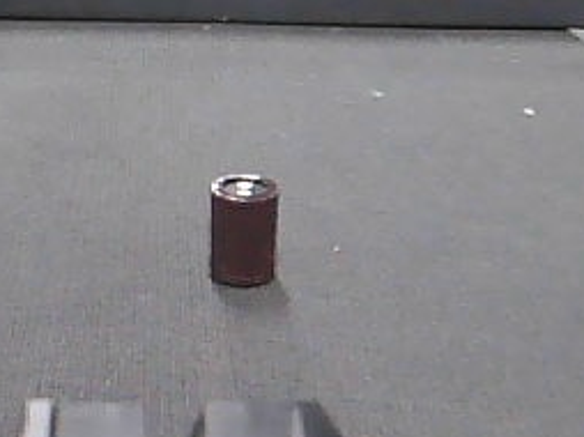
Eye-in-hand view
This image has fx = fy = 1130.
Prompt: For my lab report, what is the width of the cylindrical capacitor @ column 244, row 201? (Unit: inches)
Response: 1.1

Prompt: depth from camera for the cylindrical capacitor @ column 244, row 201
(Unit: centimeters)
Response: 47.7

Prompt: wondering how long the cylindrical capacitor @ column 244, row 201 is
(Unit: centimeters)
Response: 4.9

